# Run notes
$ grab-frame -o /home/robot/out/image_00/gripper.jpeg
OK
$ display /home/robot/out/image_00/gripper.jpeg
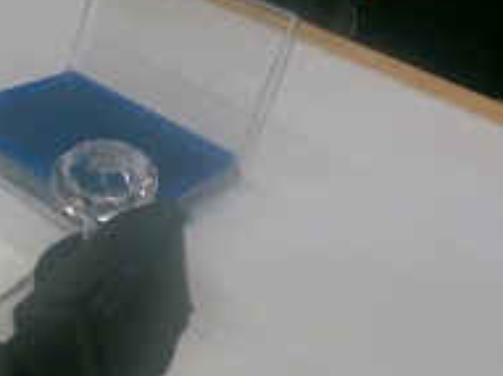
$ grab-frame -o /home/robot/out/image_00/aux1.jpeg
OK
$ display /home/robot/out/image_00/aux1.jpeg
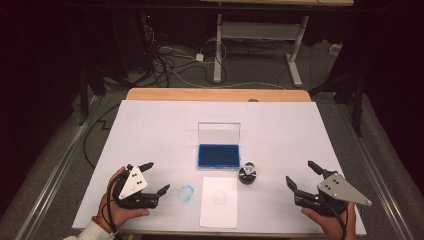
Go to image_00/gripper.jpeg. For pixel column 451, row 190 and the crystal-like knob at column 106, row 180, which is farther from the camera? pixel column 451, row 190
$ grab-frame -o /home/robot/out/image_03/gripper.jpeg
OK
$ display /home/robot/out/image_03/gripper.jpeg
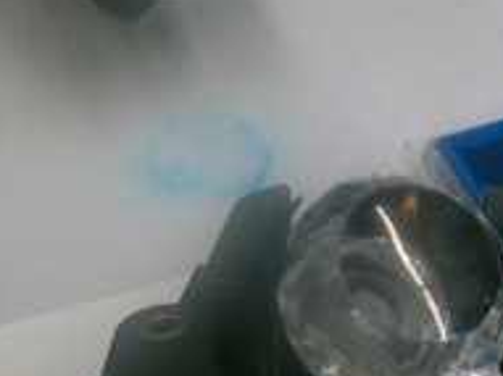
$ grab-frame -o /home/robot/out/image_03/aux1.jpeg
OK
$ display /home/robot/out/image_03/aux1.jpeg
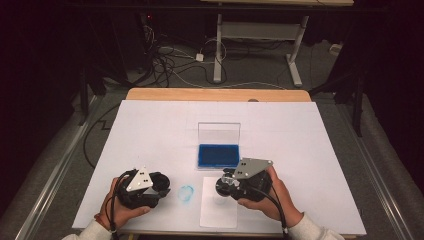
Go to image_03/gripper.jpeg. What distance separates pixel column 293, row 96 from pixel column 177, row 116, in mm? 51 mm
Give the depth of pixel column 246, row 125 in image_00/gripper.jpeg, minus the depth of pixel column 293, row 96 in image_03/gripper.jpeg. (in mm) 66 mm
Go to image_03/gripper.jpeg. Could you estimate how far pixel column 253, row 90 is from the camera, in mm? 260 mm
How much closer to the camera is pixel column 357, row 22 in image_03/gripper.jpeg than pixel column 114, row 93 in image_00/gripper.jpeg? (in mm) 77 mm
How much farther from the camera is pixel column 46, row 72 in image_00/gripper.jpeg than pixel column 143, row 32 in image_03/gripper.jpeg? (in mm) 130 mm
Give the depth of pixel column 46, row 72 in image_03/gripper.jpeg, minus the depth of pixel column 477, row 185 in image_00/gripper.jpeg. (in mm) -99 mm
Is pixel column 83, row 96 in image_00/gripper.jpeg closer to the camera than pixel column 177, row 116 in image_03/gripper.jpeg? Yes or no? no
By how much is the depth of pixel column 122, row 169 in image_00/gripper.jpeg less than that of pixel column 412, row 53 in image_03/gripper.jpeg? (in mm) 71 mm
